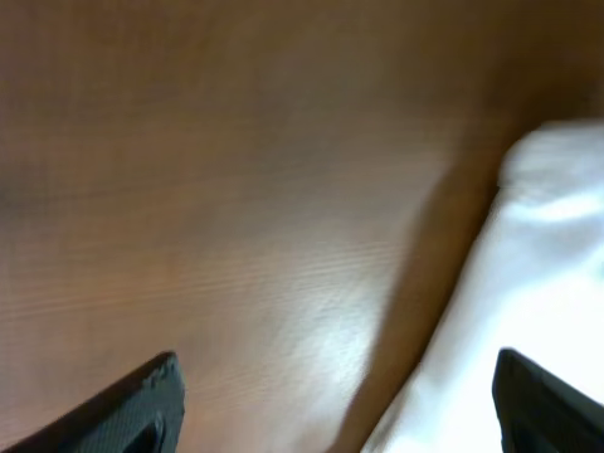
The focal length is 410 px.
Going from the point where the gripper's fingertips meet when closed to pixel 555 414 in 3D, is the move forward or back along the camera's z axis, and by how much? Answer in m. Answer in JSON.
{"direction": "back", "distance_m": 0.030}

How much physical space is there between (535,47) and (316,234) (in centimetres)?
12.4

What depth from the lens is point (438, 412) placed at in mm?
176

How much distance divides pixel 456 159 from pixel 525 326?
0.077m

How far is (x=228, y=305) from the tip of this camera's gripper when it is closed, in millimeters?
64

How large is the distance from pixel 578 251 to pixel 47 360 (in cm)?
19.7

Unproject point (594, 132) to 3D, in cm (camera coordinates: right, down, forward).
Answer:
(12.9, -4.1, 16.7)

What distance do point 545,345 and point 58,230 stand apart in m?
0.186

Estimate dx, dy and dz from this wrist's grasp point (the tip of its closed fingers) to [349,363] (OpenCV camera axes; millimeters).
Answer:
(13, 27, 87)

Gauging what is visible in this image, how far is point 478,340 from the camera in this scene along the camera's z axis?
0.549 ft

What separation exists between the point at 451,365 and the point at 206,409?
103 mm

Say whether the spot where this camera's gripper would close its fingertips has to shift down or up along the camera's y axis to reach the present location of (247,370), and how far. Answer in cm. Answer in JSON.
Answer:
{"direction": "down", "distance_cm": 2.2}

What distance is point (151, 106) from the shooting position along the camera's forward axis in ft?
0.389

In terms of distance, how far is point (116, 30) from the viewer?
110mm

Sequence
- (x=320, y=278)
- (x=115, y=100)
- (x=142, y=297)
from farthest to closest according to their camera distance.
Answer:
(x=320, y=278) > (x=142, y=297) > (x=115, y=100)

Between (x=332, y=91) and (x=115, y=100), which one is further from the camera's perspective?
(x=332, y=91)

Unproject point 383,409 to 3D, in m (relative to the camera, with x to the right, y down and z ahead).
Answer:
(0.041, 0.092, 0.202)

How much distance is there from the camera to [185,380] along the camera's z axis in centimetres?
15.2

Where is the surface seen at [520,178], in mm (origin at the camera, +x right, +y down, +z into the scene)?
(92, -21, 164)

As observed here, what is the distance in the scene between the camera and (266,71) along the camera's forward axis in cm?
12.7

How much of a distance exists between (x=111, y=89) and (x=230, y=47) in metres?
0.035

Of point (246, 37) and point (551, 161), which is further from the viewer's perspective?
point (551, 161)

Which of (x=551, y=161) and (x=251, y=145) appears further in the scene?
(x=551, y=161)

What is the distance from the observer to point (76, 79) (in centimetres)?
11.0

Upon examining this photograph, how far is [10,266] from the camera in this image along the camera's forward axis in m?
0.118

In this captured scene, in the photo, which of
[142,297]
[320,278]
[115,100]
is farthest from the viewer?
[320,278]

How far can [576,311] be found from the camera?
6.46 inches
